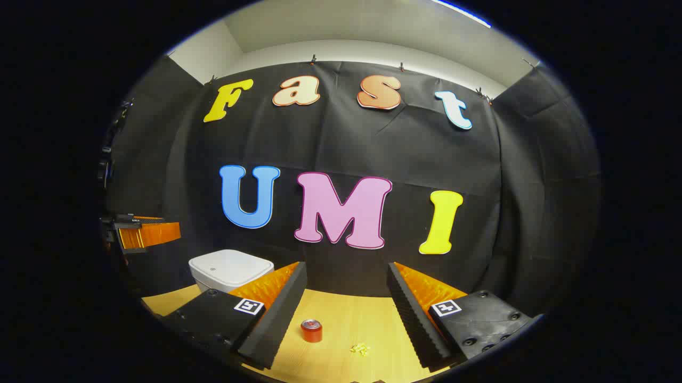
is the spot at pixel (x=213, y=167) further away than 30 centimetres from cam
yes

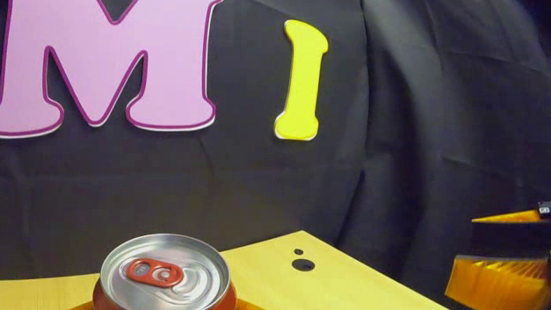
is the spot at pixel (x=48, y=64) further away than 18 centimetres from cam
yes

